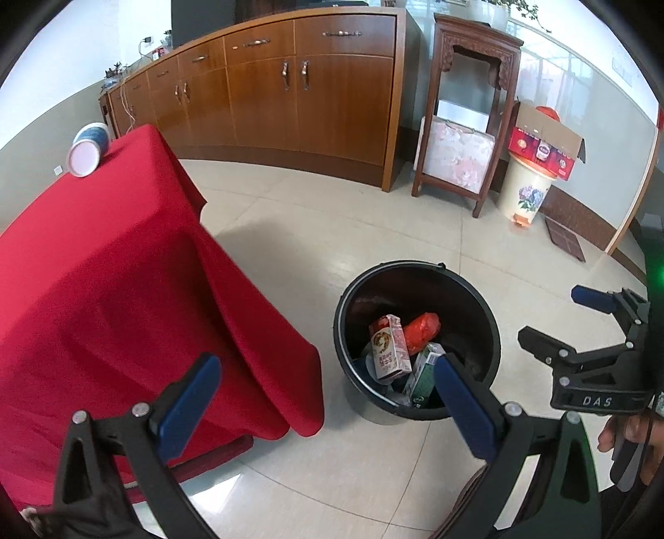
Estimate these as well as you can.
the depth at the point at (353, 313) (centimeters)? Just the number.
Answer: 38.4
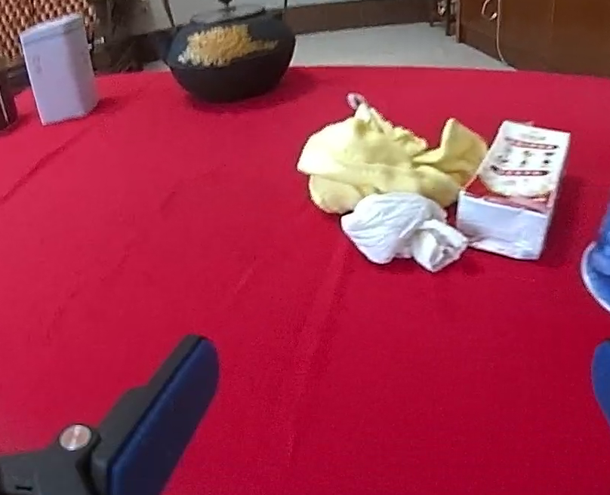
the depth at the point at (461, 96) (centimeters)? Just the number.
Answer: 43.7
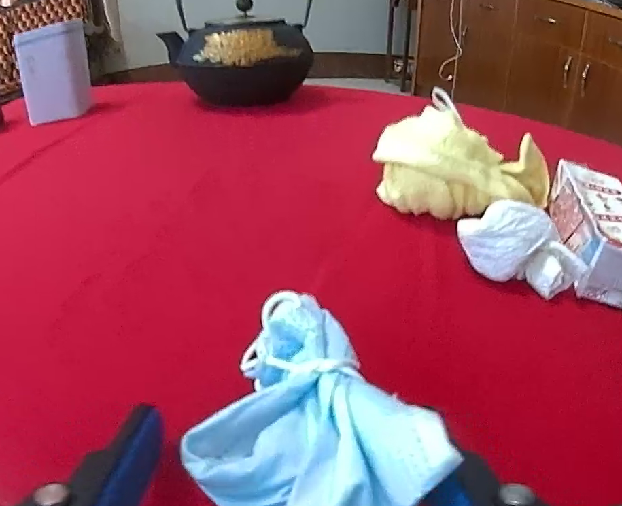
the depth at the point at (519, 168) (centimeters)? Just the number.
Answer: 22.4
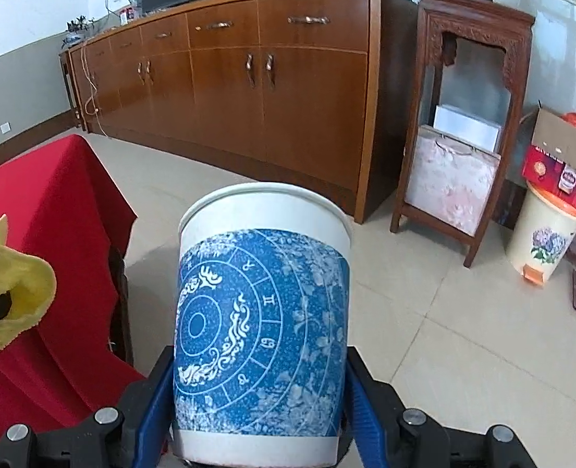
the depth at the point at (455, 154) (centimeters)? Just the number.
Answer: 80.6
